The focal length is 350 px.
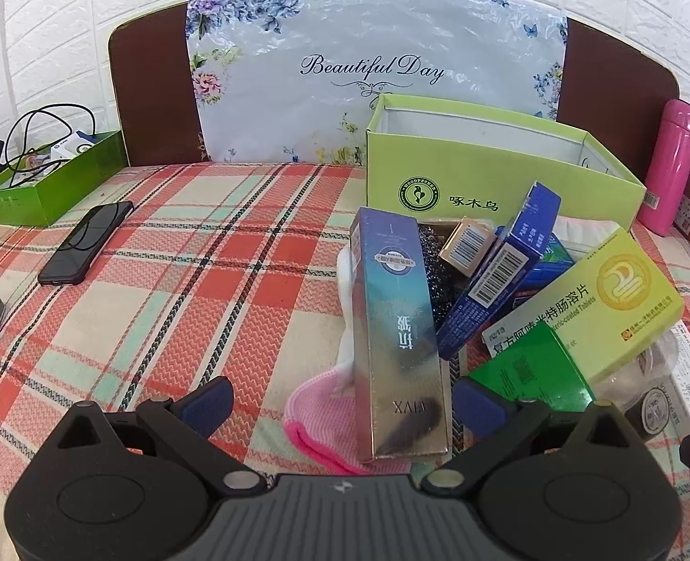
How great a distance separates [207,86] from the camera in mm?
394

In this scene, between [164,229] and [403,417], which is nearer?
[403,417]

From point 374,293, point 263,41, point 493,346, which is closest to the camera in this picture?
point 374,293

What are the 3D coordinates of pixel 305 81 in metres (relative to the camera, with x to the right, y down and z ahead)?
(-0.049, -0.251, 0.382)

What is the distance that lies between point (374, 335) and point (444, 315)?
0.229 feet

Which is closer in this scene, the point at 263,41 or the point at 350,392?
the point at 350,392

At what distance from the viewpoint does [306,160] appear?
0.46 meters

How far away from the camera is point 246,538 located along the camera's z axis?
42mm

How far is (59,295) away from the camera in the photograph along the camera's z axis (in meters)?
0.25

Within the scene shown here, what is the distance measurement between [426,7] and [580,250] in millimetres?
313

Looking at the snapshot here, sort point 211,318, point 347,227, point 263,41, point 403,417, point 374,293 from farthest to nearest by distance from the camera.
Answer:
1. point 263,41
2. point 347,227
3. point 211,318
4. point 374,293
5. point 403,417

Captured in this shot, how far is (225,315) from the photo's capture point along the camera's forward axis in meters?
0.24

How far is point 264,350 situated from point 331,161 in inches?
12.45

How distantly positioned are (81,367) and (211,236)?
0.561 ft

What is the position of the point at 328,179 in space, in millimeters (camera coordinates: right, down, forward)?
(-19, -118, 392)

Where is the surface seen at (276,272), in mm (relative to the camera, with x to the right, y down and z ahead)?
(-55, -7, 273)

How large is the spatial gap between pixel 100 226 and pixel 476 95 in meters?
0.47

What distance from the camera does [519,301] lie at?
206 millimetres

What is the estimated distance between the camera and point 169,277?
271mm

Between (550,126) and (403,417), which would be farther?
(550,126)

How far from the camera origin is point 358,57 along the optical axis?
354mm

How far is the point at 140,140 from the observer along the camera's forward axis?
0.47 m

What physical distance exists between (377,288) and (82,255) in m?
0.31
